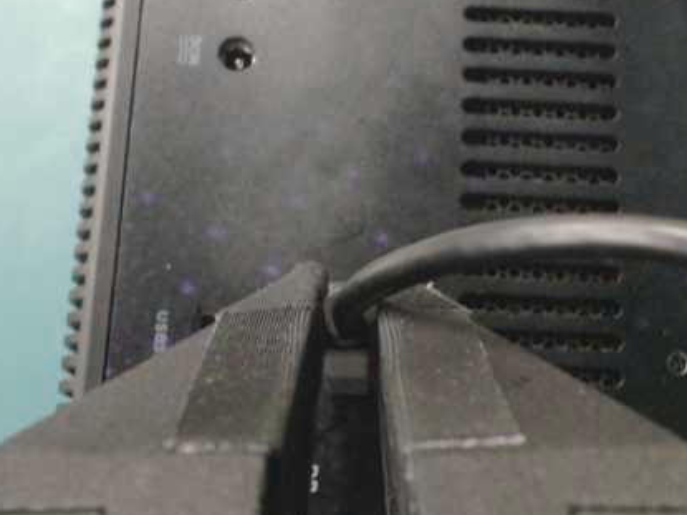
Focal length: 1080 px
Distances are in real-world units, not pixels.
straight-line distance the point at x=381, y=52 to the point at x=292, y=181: 0.030 metres
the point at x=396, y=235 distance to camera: 0.196 metres
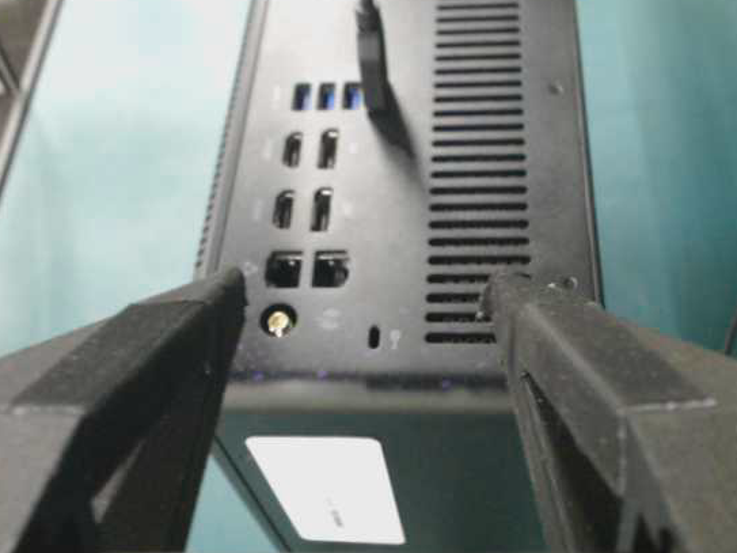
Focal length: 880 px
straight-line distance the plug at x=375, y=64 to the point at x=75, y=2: 0.433 metres
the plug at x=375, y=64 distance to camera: 0.272 metres
